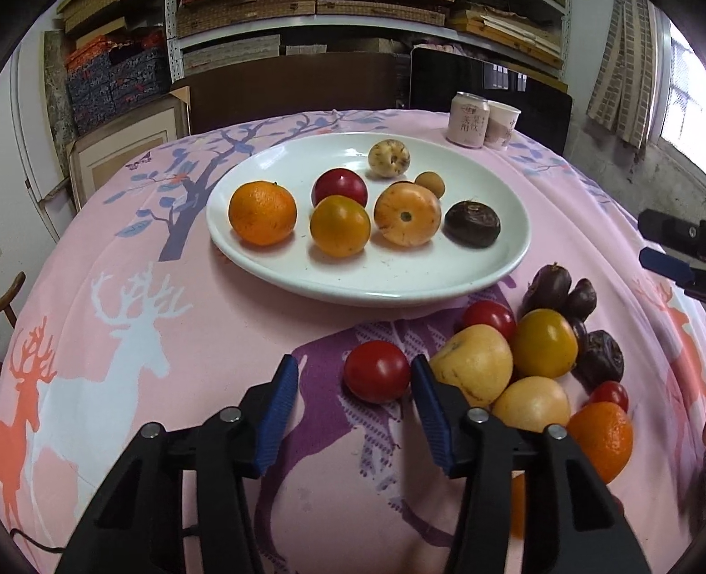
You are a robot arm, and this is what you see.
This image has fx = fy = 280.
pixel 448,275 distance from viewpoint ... 17.4 cm
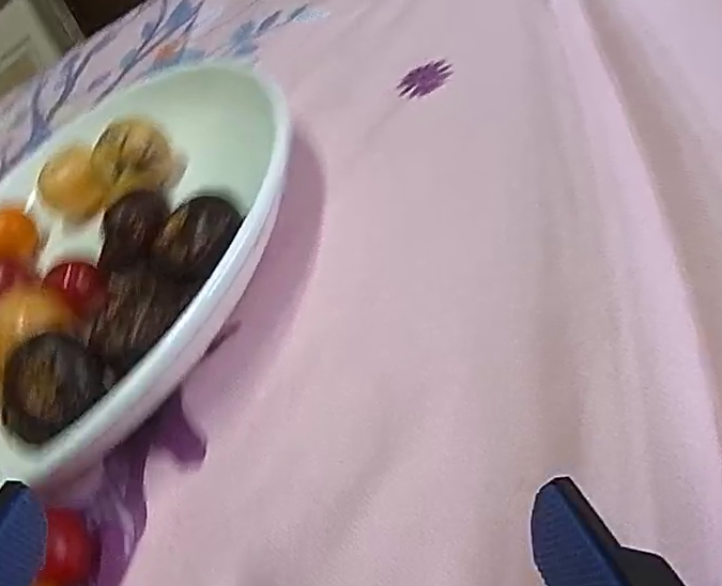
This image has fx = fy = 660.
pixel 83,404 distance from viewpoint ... 20.4 cm
